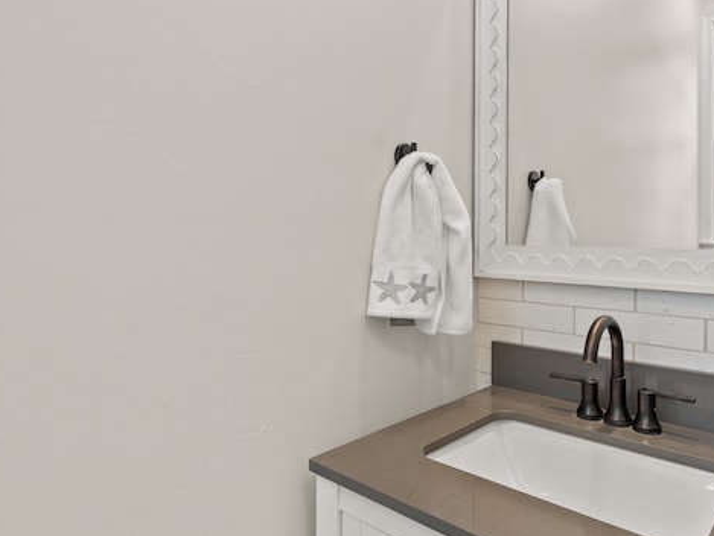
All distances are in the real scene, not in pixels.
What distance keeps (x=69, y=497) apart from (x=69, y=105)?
1.60ft

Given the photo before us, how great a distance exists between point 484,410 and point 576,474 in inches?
8.6

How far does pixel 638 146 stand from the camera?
101 centimetres

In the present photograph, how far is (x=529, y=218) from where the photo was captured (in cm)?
119

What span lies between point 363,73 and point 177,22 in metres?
0.36

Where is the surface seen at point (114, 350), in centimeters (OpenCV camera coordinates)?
(-32, 11, 70)

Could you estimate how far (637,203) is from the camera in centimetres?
102

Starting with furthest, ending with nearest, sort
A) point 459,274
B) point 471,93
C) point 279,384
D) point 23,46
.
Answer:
point 471,93 > point 459,274 > point 279,384 > point 23,46

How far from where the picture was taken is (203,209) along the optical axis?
0.77m

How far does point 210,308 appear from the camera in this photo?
787 mm

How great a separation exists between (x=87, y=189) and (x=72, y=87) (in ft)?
0.41

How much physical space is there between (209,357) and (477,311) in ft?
2.37

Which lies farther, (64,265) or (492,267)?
(492,267)

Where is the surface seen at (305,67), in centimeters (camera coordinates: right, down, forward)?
(-9, -35, 87)

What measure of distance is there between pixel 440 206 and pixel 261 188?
391 mm

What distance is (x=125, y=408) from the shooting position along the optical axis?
0.72m

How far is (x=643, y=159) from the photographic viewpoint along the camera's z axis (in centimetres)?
100

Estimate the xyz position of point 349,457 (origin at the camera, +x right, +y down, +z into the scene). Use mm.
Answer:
(-11, 324, 888)

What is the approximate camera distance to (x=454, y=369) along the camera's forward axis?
1213 millimetres

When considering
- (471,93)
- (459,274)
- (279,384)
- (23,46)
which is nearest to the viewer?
(23,46)

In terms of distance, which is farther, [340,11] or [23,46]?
[340,11]

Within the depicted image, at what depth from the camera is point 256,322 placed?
84 cm

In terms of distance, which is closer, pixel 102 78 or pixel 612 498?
pixel 102 78
